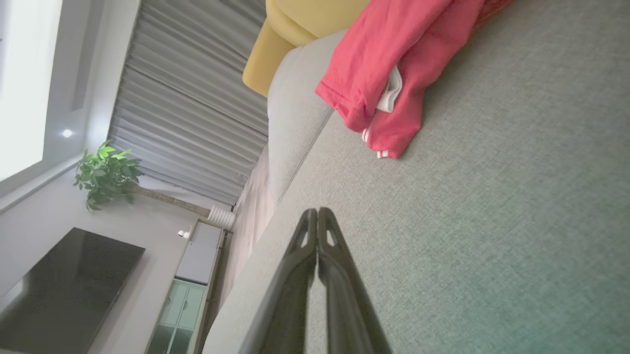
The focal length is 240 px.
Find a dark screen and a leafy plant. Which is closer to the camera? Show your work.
Dark screen: at (64, 290), depth: about 192.1 cm
Leafy plant: at (106, 172), depth: about 279.4 cm
Compare the depths: 192.1 < 279.4
Closer: dark screen
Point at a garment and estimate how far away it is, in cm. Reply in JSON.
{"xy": [388, 73], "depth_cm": 18.6}
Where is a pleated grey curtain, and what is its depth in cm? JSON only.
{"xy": [186, 113], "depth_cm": 346.2}
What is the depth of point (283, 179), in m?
0.667
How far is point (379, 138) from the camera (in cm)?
21.5
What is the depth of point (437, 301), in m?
0.139
